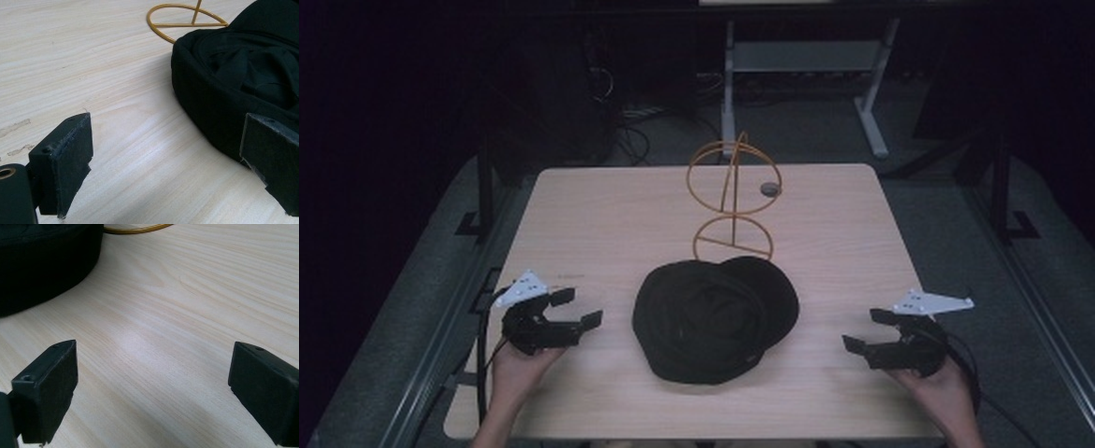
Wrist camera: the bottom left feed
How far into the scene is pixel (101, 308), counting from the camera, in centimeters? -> It's about 18.4 cm away.
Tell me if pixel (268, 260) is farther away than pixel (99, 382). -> yep
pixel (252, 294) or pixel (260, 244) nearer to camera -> The closer one is pixel (252, 294).
